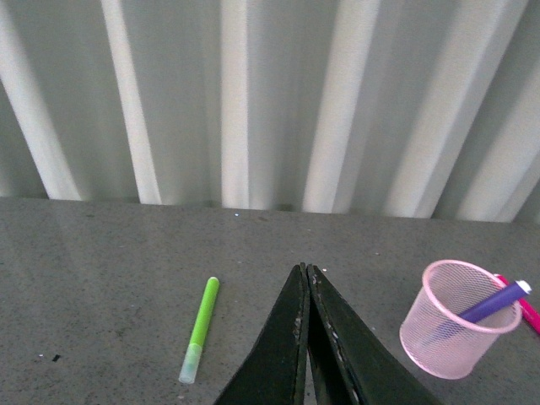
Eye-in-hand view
Prompt: I need to know which is nearer the camera, point (x=53, y=393) or point (x=327, y=143).
Response: Point (x=53, y=393)

Prompt: between point (x=246, y=30) and point (x=87, y=72) which is further from camera
Response: Point (x=87, y=72)

Prompt: Of the two, point (x=494, y=170) and point (x=29, y=13), which one is farther back?
Response: Point (x=494, y=170)

Prompt: What's the distance to point (x=133, y=243) from the camera position in millimeters?
Response: 507 mm

Prompt: If I drew a straight line from point (x=327, y=143) to point (x=246, y=30), how long would it be in millimeters?
Response: 201 mm

